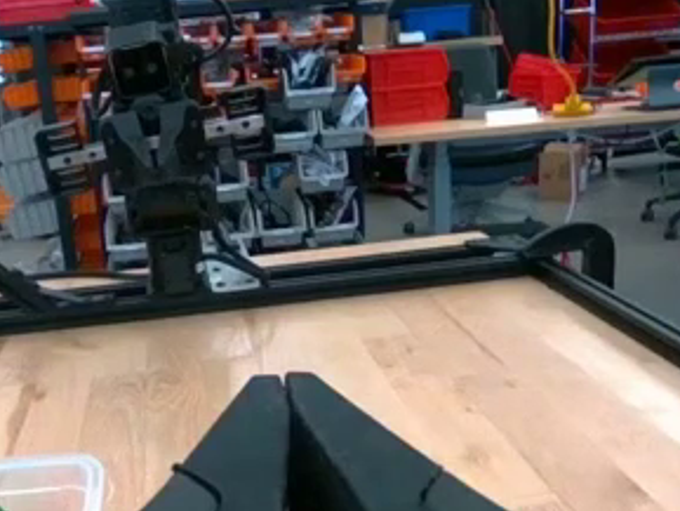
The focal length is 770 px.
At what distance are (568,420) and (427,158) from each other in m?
2.56

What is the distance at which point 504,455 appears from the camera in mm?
502

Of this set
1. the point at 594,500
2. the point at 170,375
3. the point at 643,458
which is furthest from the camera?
the point at 170,375

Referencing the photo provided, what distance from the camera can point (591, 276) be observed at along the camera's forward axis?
847 millimetres

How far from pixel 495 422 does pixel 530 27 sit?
4655 millimetres

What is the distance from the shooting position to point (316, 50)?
2.48 metres

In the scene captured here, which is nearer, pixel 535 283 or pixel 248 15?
pixel 535 283

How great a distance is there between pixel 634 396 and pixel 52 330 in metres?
0.52

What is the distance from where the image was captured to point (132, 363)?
25.59 inches

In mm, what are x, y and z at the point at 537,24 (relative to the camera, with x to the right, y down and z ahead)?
(1146, -1377, 4838)

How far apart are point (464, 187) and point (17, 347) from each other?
10.081 feet

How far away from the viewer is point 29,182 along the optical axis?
291.7cm

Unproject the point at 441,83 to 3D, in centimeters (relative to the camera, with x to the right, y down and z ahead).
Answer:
(33.8, -60.3, 278.8)

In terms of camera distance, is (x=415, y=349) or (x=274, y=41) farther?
(x=274, y=41)

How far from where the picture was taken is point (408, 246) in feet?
3.01

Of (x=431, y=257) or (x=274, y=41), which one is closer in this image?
(x=431, y=257)

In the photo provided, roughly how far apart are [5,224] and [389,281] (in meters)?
3.09

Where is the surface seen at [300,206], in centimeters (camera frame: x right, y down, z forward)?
(-14.4, -16.3, 254.7)

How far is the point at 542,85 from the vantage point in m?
2.86

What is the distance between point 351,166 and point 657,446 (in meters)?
2.09

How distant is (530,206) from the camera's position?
409.6cm

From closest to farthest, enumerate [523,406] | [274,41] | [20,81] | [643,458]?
[643,458]
[523,406]
[274,41]
[20,81]

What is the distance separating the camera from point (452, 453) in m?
0.51
